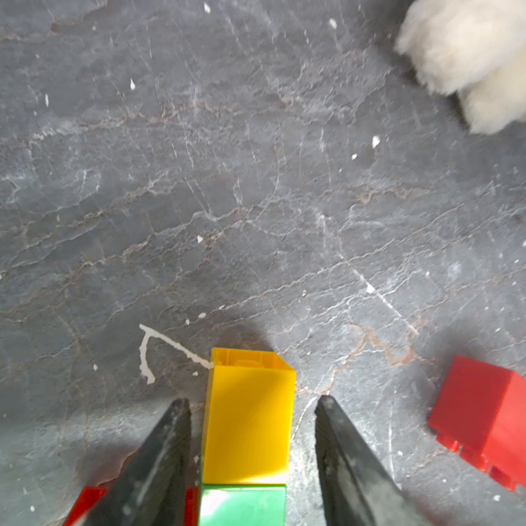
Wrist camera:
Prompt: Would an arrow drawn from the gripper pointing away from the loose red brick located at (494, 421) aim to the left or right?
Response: left

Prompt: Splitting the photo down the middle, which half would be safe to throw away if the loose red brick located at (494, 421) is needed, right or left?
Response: left

